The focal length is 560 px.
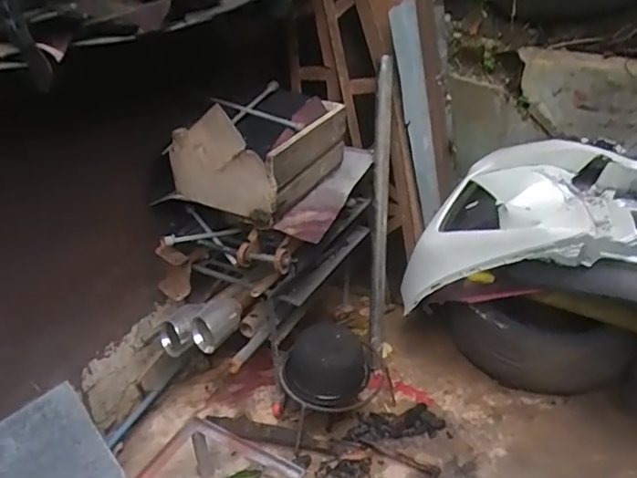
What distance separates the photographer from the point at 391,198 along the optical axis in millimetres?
1850

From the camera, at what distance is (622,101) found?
5.522ft

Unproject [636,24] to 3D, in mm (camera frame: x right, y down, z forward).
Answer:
(959, -648, 1674)

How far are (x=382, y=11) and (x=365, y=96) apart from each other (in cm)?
28.5

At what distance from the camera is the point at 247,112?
1522 mm

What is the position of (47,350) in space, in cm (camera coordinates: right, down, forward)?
(-69.6, 28.8, 142.8)

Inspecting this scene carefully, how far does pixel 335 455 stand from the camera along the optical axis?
5.480ft

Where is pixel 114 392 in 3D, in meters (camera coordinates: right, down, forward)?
(-0.624, 0.471, 1.698)

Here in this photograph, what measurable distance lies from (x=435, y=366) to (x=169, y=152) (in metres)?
1.156

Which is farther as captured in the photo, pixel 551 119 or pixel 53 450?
pixel 551 119

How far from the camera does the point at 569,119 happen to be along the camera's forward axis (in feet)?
5.913

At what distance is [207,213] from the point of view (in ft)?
5.235

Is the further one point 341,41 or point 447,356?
point 447,356

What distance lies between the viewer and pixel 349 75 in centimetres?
159.0

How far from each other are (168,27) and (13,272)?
66.5 centimetres

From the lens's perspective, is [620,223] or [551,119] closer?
[620,223]

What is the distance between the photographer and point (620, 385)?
178.5 cm

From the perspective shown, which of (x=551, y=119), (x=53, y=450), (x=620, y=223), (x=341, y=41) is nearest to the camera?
(x=53, y=450)

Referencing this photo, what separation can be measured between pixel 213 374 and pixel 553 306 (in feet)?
3.825

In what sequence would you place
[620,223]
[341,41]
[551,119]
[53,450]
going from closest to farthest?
[53,450] → [620,223] → [341,41] → [551,119]

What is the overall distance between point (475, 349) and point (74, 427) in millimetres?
1226

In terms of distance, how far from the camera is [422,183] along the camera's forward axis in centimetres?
197.1

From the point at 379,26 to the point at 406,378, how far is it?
44.67 inches
